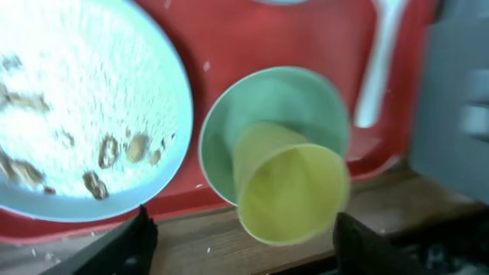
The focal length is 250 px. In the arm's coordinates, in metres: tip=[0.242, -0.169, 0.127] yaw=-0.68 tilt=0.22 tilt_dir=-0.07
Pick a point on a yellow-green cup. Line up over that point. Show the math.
Yellow-green cup: at (279, 205)
Spot straight below the gripper: (218, 134)
Gap right in the picture ~ 0.043 m
Gap up in the picture ~ -0.049 m
Picture right, in the arm's axes = (cos(yaw), sin(yaw)) = (cos(-0.68), sin(-0.68)) = (0.778, -0.629)
Picture up, in the arm's axes = (-sin(yaw), cos(yaw)) = (0.629, 0.778)
Move = gap right * picture right + gap up * picture up = 0.043 * (0.778, -0.629) + (-0.049) * (0.629, 0.778) = (0.003, -0.065) m
Target = tip + move = (0.242, -0.169) + (0.003, -0.065) = (0.245, -0.234) m
Length of the move = sqrt(0.003**2 + (-0.065)**2) = 0.065 m
Already lined up (within 0.02 m)? 0.065 >= 0.02, so no
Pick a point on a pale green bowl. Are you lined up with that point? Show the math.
Pale green bowl: at (286, 95)
Spot straight below the gripper: (218, 134)
Gap right in the picture ~ 0.061 m
Gap up in the picture ~ 0.028 m
Picture right, in the arm's axes = (cos(yaw), sin(yaw)) = (cos(-0.68), sin(-0.68)) = (0.778, -0.629)
Picture up, in the arm's axes = (-sin(yaw), cos(yaw)) = (0.629, 0.778)
Move = gap right * picture right + gap up * picture up = 0.061 * (0.778, -0.629) + 0.028 * (0.629, 0.778) = (0.065, -0.017) m
Target = tip + move = (0.242, -0.169) + (0.065, -0.017) = (0.307, -0.186) m
Length of the move = sqrt(0.065**2 + (-0.017)**2) = 0.067 m
Lined up (within 0.02 m)? 0.067 >= 0.02, so no
